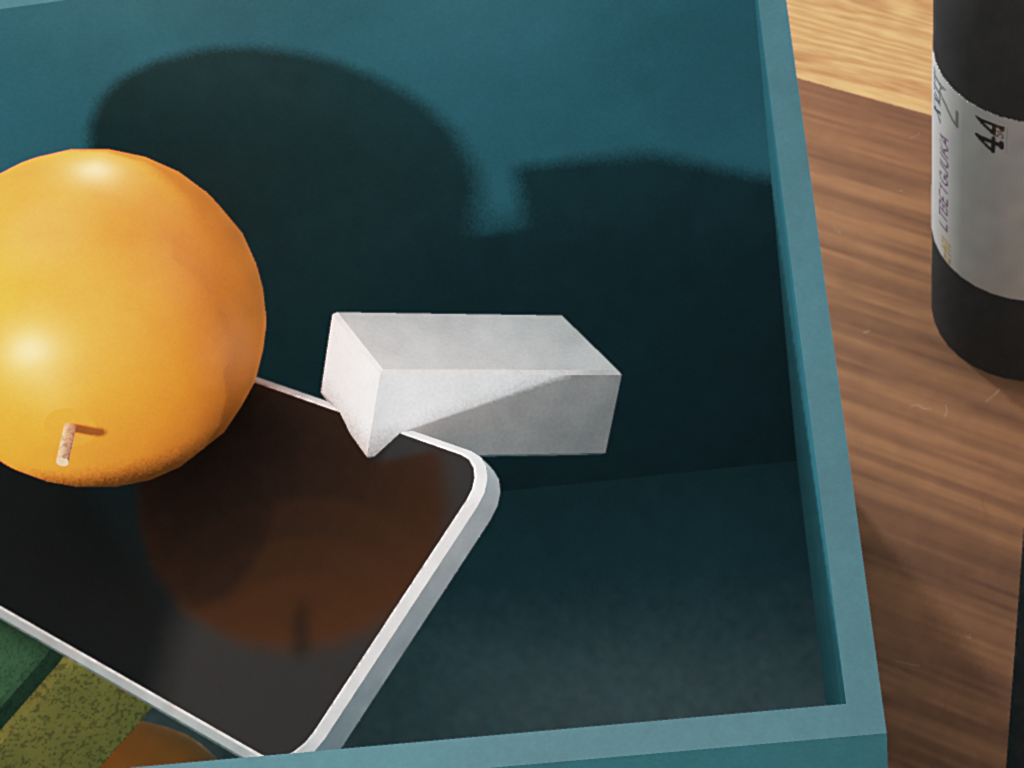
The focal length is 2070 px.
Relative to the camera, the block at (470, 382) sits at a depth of 0.434 m.
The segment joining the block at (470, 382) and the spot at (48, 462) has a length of 0.090 m.
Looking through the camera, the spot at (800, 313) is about 0.377 m away.
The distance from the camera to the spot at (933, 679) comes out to 0.571 m.
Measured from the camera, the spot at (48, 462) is 0.435 m away.
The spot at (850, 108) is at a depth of 0.697 m.
